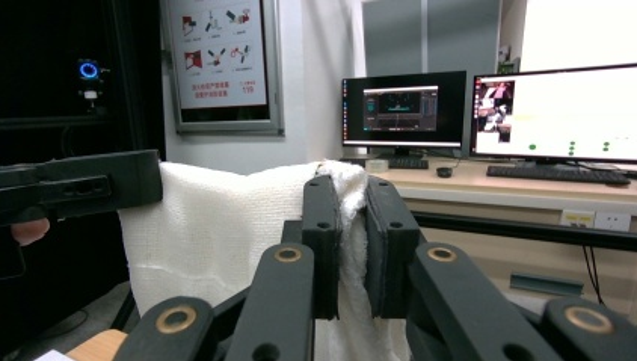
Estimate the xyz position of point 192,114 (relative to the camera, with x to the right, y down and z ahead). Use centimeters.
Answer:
(-63.4, -33.4, 164.5)

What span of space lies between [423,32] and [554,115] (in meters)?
0.768

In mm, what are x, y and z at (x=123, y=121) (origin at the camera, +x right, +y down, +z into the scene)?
(-847, -255, 1410)

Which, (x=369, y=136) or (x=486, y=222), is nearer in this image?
(x=486, y=222)

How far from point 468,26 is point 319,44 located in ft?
2.458

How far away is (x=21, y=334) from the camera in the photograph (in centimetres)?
146.8

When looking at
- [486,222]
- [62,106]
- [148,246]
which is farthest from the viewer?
[62,106]

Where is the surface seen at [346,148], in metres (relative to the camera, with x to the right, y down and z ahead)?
(0.158, -0.179, 1.866)

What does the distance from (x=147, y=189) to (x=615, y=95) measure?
1.602m

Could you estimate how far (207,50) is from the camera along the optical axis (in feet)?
4.980

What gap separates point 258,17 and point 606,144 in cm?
145.7

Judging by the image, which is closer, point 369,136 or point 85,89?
point 85,89

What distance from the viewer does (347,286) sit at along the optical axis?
86 millimetres

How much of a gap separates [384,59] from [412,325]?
6.443 feet

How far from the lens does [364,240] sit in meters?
0.090

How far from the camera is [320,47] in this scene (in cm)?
150.0

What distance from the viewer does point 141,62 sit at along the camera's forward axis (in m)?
1.367

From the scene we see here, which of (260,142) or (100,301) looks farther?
(100,301)

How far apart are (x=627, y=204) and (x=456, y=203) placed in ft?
1.590

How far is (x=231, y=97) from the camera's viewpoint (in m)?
1.525

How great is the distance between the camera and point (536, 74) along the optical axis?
131.4cm

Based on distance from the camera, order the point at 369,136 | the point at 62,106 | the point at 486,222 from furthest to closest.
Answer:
the point at 369,136, the point at 62,106, the point at 486,222

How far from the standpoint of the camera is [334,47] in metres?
1.649
